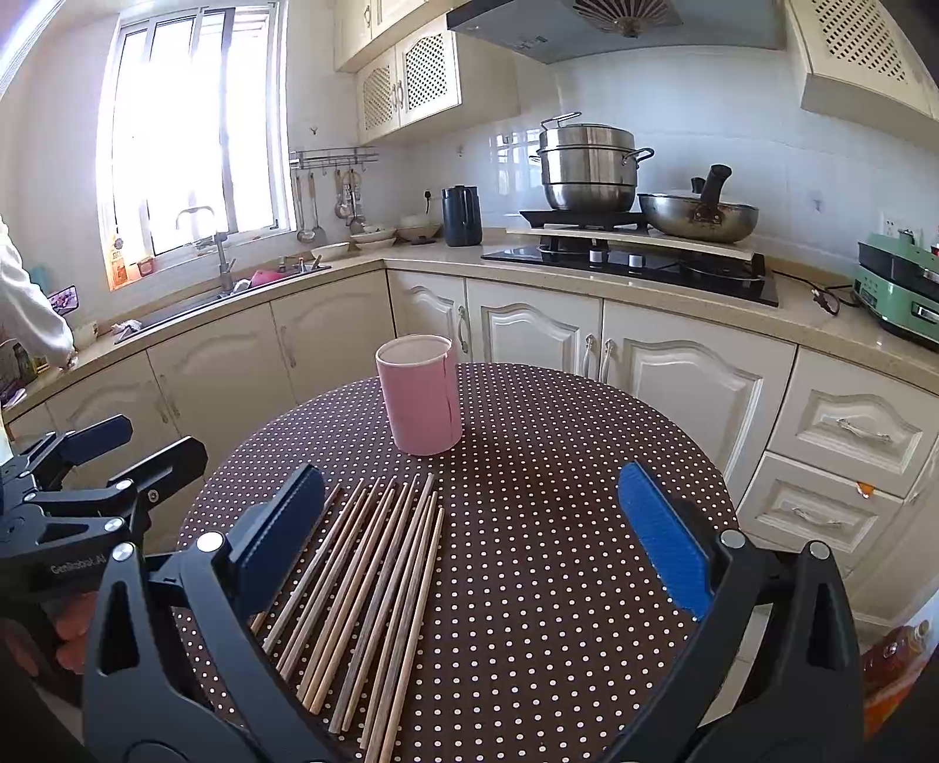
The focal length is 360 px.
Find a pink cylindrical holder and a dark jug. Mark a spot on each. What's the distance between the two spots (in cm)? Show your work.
Pink cylindrical holder: at (415, 367), depth ≈ 34.5 cm
Dark jug: at (461, 202), depth ≈ 124.9 cm
Offset in the image plane ≈ 59.0 cm
Depth offset = 124.9 − 34.5 = 90.4 cm
Total distance = √(offset in the image plane² + depth offset²) = √(59.0² + 90.4²) = 107.9 cm
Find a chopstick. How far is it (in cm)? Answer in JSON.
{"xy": [386, 586], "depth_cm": 23.7}
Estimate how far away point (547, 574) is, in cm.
24.0
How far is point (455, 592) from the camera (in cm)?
23.3
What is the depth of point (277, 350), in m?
1.033
